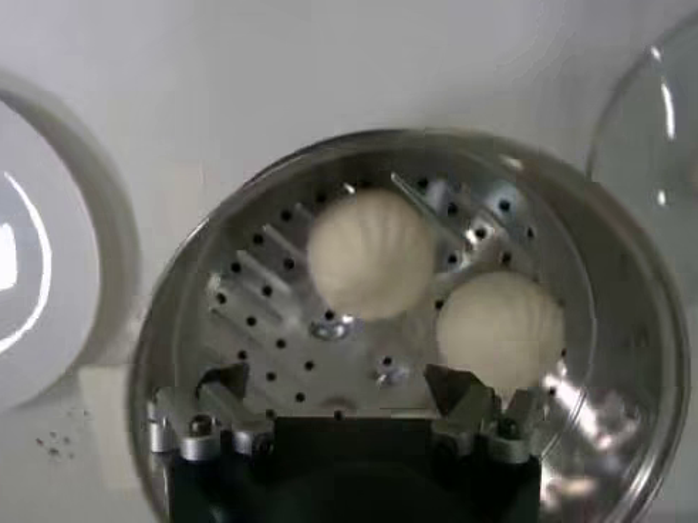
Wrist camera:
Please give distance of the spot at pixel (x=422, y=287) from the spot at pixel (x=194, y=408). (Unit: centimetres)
~16.7 centimetres
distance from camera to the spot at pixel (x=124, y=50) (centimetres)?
~39.1 centimetres
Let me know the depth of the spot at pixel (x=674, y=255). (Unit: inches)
~19.2 inches
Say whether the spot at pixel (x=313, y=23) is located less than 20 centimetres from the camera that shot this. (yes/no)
No
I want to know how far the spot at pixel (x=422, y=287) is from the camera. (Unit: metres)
~0.290 metres
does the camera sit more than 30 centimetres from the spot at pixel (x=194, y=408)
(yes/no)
No
